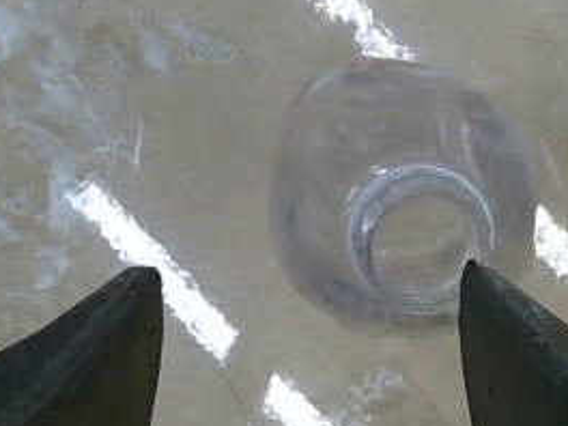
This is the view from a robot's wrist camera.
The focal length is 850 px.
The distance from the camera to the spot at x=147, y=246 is 370 millimeters.
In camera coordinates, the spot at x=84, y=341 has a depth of 106 millimeters.
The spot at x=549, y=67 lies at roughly 348 millimeters from the camera.
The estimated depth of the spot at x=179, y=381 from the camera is 381 millimeters.
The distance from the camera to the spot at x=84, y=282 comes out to 374 millimeters.
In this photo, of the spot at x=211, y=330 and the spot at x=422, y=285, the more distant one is the spot at x=211, y=330.
